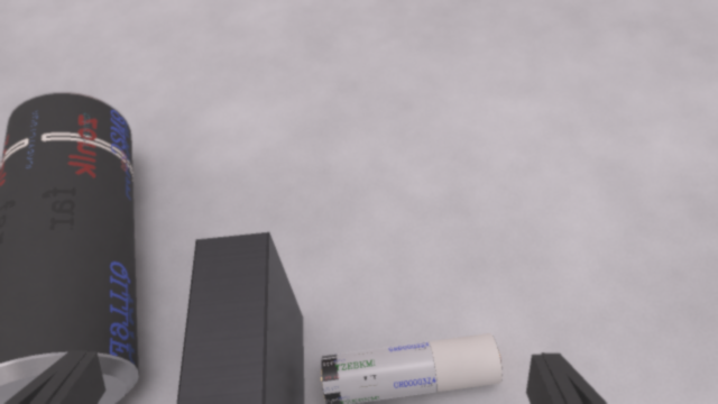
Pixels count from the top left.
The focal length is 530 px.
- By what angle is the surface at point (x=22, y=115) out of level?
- 18 degrees.
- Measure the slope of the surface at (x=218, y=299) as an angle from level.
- 0 degrees.
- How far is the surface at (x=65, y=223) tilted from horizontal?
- 28 degrees.
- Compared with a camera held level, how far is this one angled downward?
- 55 degrees.
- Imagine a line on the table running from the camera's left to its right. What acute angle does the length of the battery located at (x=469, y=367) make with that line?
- 7 degrees.
